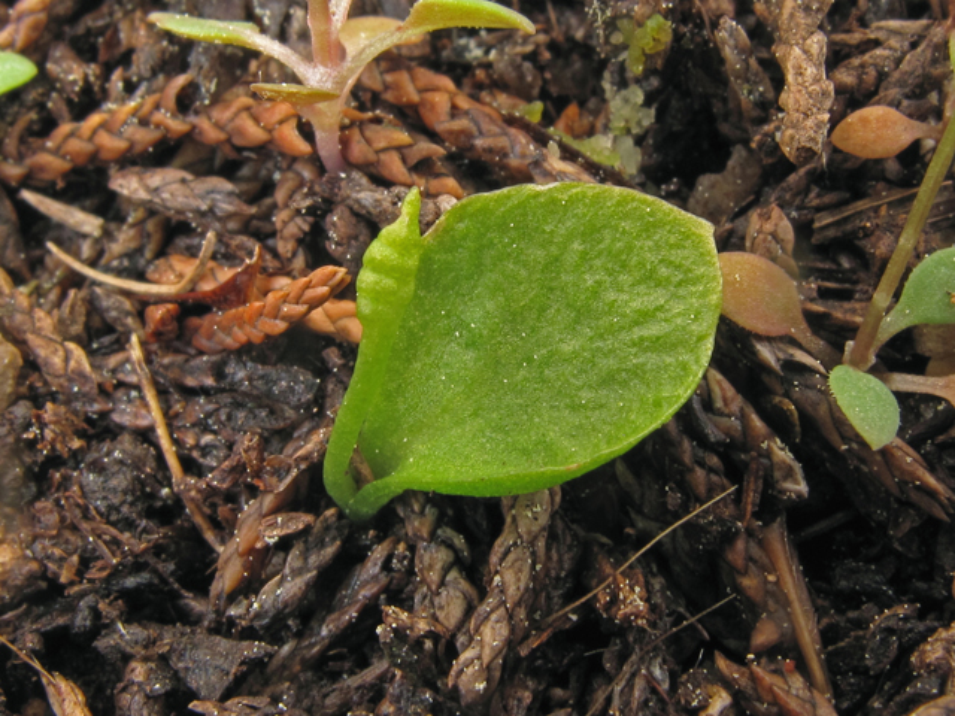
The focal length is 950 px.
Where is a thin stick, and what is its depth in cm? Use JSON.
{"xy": [170, 446], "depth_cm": 4.5}
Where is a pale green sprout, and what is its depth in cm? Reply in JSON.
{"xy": [521, 342], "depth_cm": 3.8}
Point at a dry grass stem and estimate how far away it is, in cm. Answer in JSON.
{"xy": [633, 558], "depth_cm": 4.0}
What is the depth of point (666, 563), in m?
0.04
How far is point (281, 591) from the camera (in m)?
0.04
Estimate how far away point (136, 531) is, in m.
0.04
